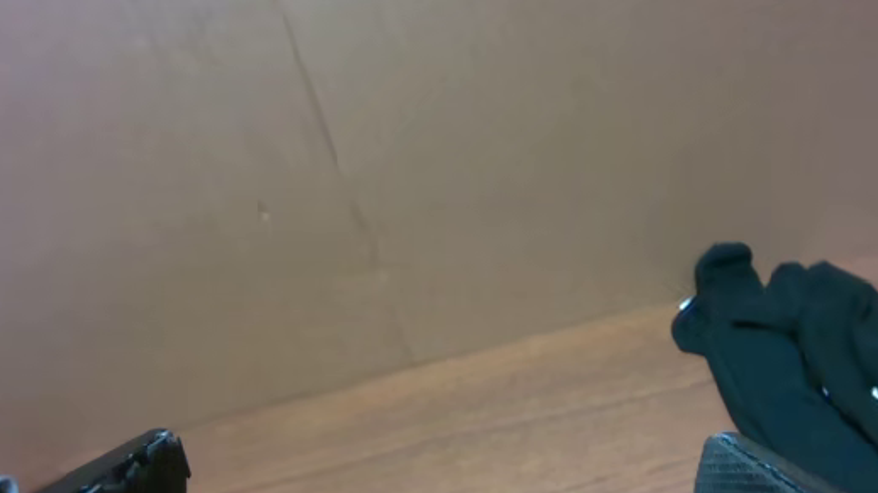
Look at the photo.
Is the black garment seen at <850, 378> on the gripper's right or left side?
right

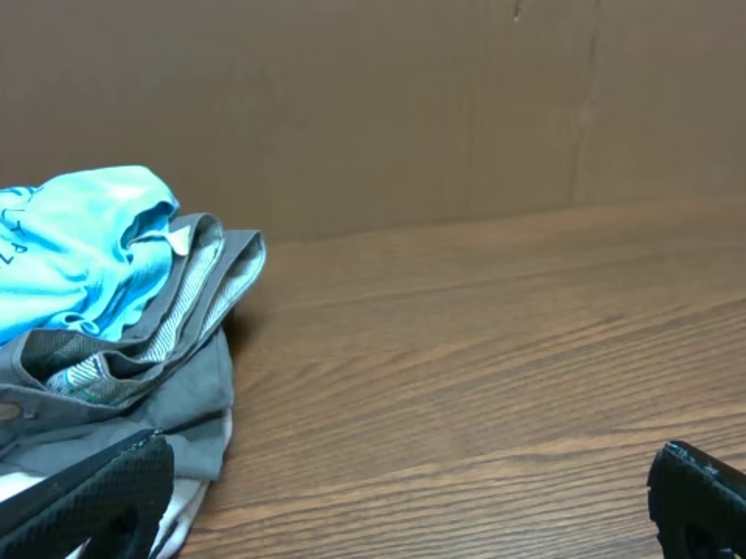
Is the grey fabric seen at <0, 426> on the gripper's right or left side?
left

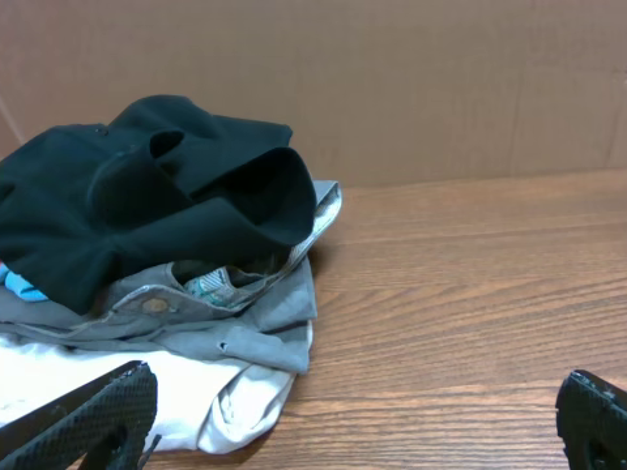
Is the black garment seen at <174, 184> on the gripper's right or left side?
left

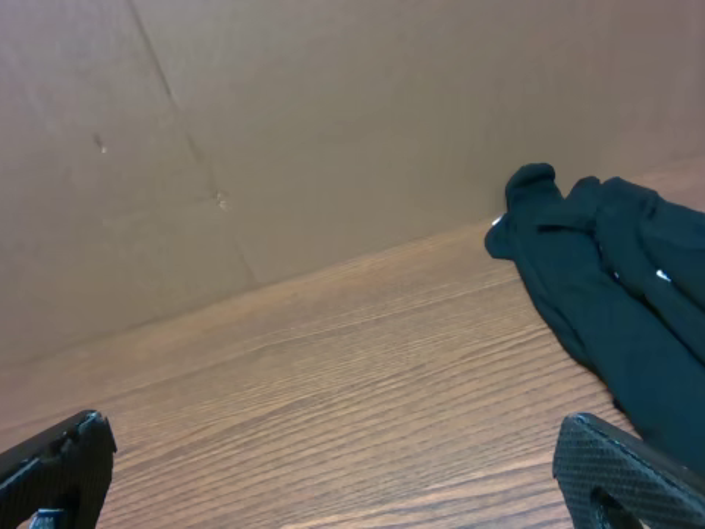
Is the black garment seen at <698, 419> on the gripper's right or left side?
right

